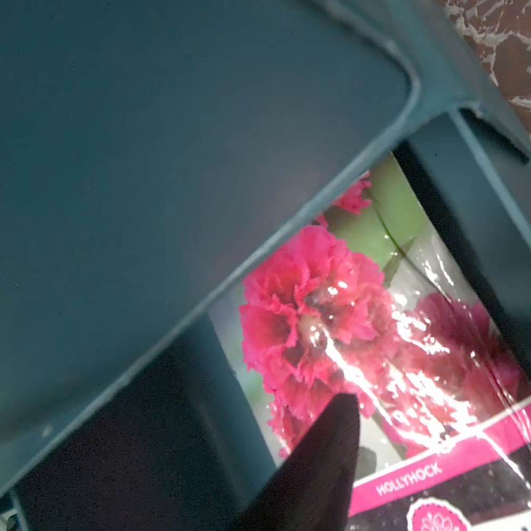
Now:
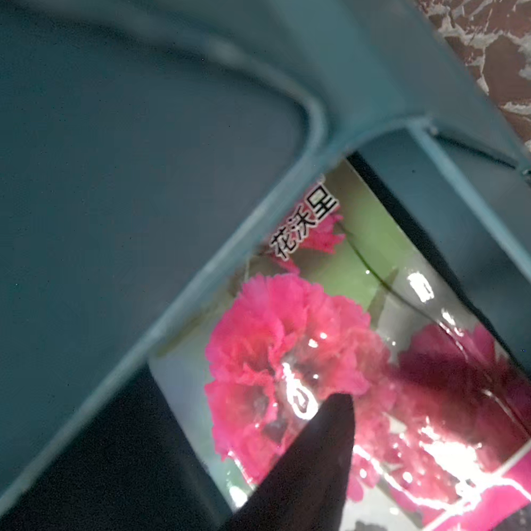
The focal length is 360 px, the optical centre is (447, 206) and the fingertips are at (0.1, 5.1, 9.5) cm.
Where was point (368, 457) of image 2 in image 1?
[368, 392]
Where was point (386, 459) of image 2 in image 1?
[383, 398]
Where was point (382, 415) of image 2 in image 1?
[384, 361]
